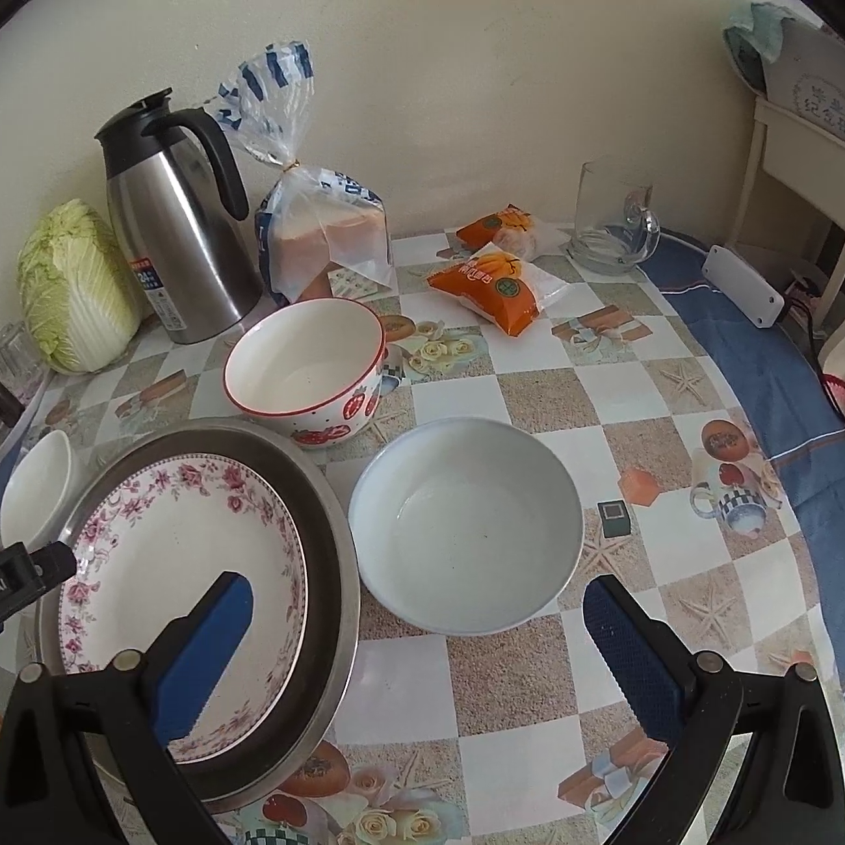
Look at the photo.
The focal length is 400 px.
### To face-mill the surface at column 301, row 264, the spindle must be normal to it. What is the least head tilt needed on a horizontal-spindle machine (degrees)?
2

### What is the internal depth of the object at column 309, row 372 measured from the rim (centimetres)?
5.4

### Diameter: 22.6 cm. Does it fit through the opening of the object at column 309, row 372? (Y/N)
N

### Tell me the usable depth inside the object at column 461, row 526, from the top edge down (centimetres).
4.0

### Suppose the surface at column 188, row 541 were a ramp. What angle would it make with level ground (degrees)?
10

